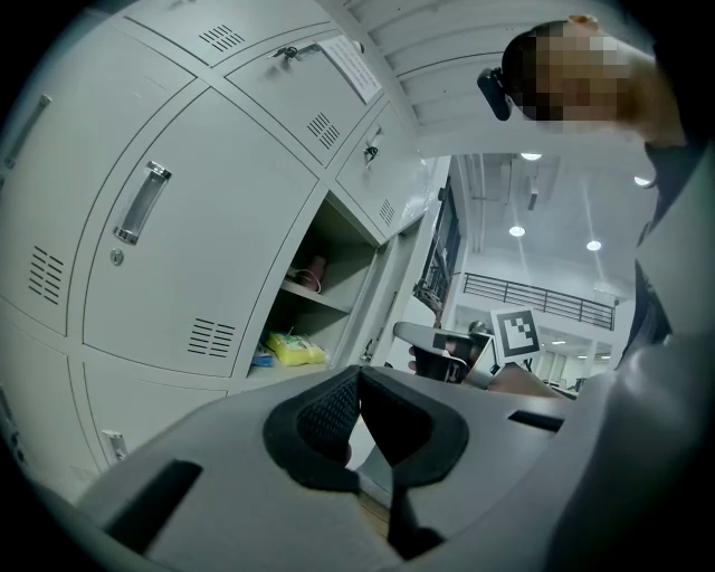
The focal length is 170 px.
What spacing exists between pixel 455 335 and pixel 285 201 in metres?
0.336

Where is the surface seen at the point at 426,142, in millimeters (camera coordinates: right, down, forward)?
(585, -1210, 1140)

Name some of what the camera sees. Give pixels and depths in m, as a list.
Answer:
- locker [317,313]: 0.623 m

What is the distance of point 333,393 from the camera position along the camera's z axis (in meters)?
0.074

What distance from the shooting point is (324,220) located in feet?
1.557

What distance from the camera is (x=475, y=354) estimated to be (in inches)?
6.63

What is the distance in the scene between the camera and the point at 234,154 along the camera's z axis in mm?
183

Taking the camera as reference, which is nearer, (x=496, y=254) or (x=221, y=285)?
(x=221, y=285)

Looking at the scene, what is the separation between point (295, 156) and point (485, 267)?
6.157 m

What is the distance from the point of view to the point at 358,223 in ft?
1.415

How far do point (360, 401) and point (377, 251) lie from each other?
46.1cm

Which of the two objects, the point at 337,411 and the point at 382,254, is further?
the point at 382,254

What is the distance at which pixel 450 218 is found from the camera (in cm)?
402.3

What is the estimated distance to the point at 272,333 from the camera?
0.472 meters

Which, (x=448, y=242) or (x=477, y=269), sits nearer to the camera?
(x=448, y=242)

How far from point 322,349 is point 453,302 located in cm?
493.1

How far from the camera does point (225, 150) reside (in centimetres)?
17.1

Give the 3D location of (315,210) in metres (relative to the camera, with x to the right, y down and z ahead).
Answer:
(-0.085, -0.146, 0.319)
